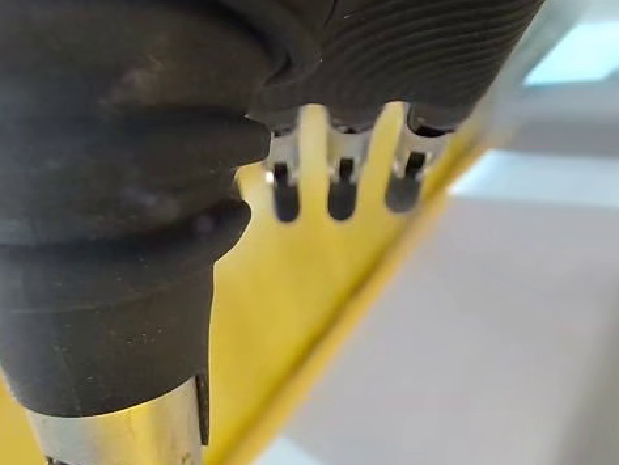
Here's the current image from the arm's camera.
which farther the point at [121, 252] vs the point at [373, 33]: The point at [373, 33]
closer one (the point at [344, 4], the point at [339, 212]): The point at [344, 4]
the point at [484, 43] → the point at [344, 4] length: 0.033 meters
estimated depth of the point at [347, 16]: 0.069 meters
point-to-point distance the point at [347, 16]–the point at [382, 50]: 0.013 meters
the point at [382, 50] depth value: 0.079 meters
